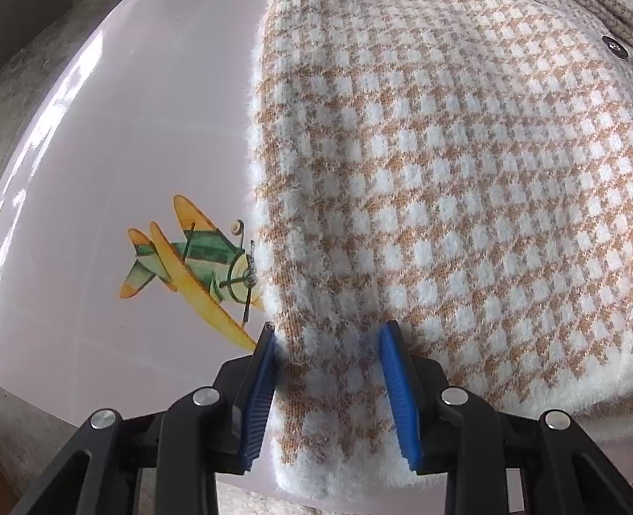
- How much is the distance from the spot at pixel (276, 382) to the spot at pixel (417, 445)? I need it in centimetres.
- roughly 5.3 centimetres
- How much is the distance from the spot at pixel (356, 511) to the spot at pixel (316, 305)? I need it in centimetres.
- roughly 8.9 centimetres
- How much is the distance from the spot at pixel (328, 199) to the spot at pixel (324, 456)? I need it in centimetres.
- roughly 9.0 centimetres
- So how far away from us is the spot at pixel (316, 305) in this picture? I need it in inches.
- roughly 4.5 inches
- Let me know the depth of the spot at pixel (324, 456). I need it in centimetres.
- roughly 10.7 centimetres
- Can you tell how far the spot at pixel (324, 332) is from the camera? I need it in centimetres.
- roughly 11.2 centimetres
